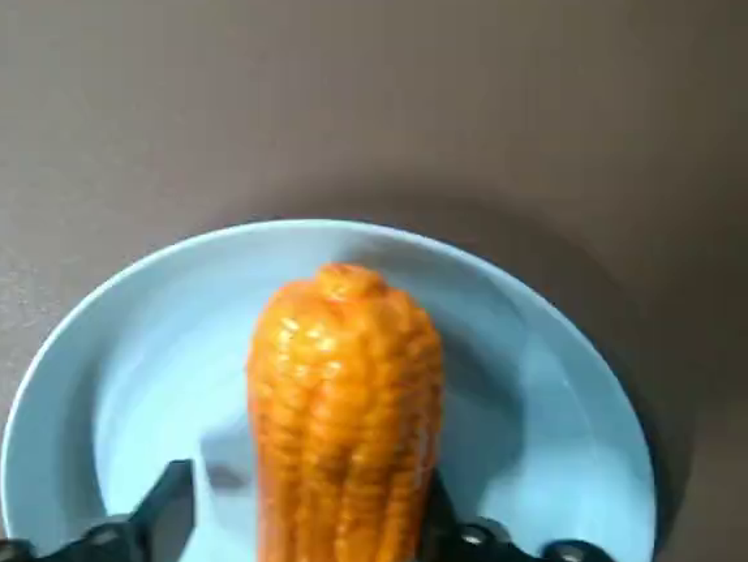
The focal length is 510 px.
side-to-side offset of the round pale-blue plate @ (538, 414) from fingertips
right by 6.6cm

